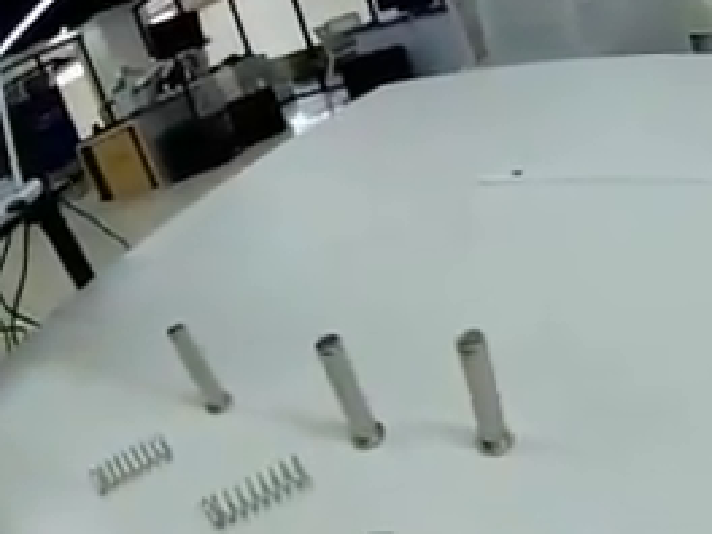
What's the 3D distance point (x=241, y=33) to point (x=306, y=106)?
[a] 1.35 m
[b] 0.35 m
[c] 0.69 m
a

What's the front-to-back distance from point (x=376, y=411) to point (x=241, y=33), relative to the camera?
[a] 5.62 m
[b] 11.39 m
[c] 8.00 m
[d] 16.22 m
a

Tell me how far it is between point (x=211, y=146) and point (x=376, y=411).
[a] 5.20 m
[b] 9.62 m
a

